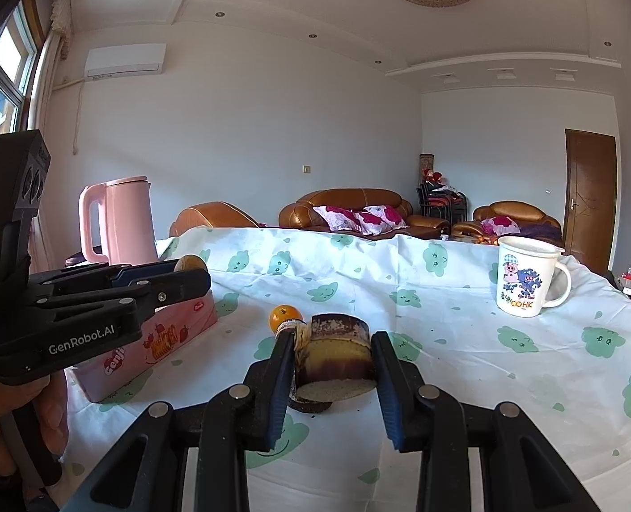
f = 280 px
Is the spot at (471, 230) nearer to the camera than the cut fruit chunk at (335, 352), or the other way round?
the cut fruit chunk at (335, 352)
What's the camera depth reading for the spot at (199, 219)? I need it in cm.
153 cm
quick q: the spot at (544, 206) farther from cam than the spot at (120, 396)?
yes
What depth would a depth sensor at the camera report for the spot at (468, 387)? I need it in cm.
19 cm
